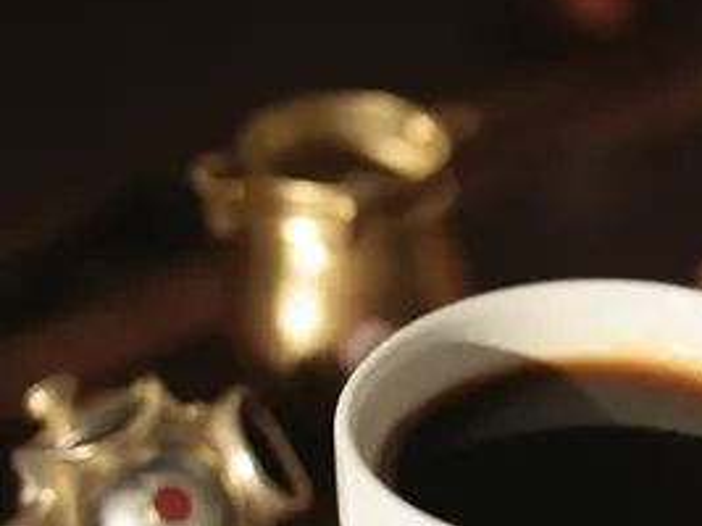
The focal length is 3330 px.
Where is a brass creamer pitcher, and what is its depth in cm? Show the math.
Position in the image: (332, 227)
Endpoints: (269, 385), (387, 95)
Apparent size = sqrt((387 - 269)^2 + (385 - 95)^2) = 313 px
True size ≈ 7.0 cm
Depth = focal length * true size / apparent size = 3330 * 7.0 / 313 = 74.5 cm
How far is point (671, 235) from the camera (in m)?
0.87
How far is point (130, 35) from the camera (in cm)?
101.8
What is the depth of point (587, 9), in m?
0.99
